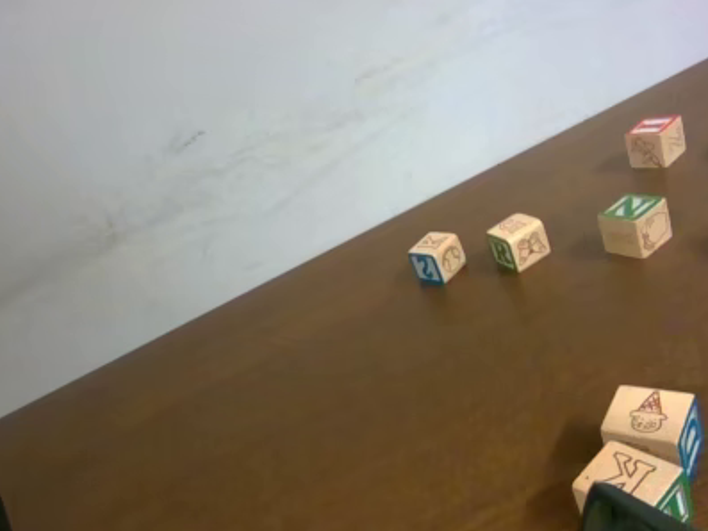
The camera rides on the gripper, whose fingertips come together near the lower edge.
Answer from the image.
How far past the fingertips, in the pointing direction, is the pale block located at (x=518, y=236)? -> 33.6 centimeters.
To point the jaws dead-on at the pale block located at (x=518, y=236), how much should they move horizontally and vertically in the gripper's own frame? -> 16.0 centimeters to the right and 6.2 centimeters down.
